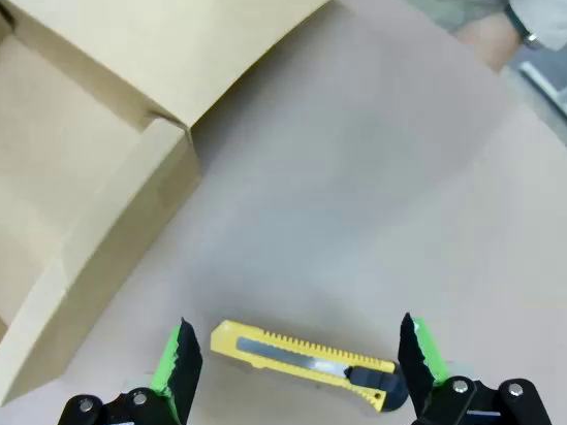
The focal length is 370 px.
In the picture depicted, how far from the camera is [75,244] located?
15.4 cm

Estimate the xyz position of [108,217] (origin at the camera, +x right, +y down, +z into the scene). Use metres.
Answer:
(-0.079, 0.002, 0.159)

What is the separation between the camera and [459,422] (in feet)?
0.249

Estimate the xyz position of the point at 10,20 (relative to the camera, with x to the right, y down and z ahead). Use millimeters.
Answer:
(-220, -156, 217)

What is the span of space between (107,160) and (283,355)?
0.597 feet

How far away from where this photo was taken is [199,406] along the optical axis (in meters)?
0.229

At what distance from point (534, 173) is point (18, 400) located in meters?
0.478

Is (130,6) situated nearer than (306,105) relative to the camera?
Yes

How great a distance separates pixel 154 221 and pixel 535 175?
12.72 inches

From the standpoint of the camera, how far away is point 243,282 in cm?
24.8

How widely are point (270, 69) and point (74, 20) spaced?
0.151 metres

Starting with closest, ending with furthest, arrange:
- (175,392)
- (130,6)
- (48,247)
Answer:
1. (175,392)
2. (130,6)
3. (48,247)

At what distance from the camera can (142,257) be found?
9.45 inches

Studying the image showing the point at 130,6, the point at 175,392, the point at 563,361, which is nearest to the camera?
the point at 175,392

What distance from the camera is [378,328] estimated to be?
25.4 cm

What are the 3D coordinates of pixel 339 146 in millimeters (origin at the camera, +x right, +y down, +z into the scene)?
(41, -48, 274)

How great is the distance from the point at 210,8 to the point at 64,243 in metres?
0.151

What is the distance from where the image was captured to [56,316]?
6.14 inches

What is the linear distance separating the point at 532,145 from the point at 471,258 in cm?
13.7

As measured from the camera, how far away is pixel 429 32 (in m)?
0.307

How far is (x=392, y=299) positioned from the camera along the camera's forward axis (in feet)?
0.849

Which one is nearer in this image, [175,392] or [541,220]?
[175,392]

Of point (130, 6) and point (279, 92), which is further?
point (279, 92)
